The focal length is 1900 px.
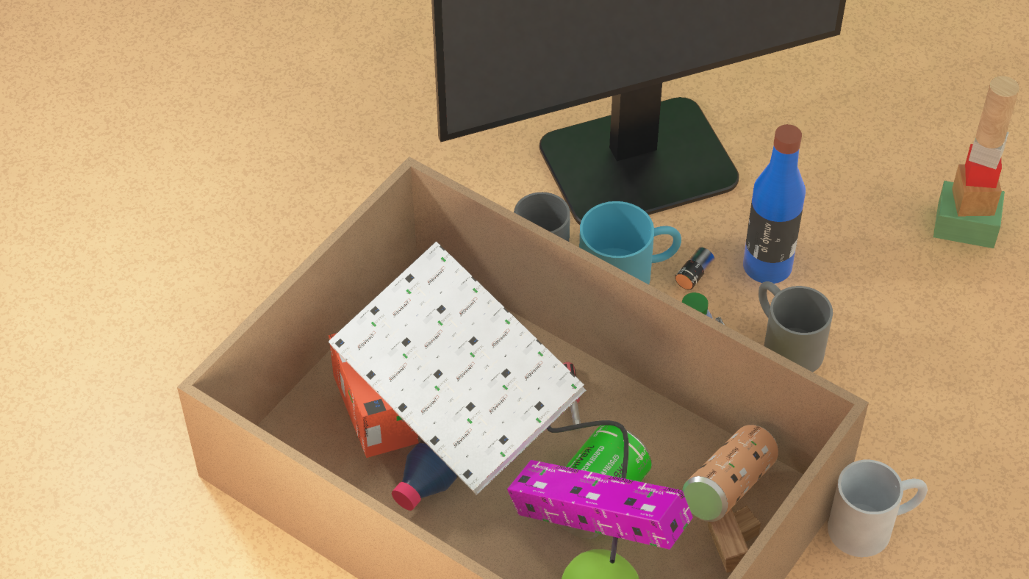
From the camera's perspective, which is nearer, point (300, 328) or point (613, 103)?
point (300, 328)

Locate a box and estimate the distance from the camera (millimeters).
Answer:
(600, 503), 1914 millimeters

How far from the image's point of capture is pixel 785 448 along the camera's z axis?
2106 millimetres

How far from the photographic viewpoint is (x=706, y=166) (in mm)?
2397

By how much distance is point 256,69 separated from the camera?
252.1 centimetres

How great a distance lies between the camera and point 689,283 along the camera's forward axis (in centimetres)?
227.3

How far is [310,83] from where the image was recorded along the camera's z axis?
2505 mm

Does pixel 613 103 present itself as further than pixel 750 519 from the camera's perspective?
Yes

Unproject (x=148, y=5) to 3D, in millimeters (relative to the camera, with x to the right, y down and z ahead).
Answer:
(-500, -388, 2599)

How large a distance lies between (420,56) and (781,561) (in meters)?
0.91

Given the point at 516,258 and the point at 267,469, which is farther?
the point at 516,258

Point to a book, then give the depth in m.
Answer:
(457, 367), 2.027 m

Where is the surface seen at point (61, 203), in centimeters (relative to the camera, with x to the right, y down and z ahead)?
(-56.6, -10.7, 237.5)

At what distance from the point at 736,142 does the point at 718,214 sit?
4.94 inches

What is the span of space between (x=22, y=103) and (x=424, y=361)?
30.54 inches

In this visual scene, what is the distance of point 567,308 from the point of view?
2184mm

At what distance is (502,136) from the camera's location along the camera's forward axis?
8.020 feet

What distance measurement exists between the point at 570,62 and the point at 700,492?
1.787 feet

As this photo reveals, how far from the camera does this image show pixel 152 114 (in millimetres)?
2471
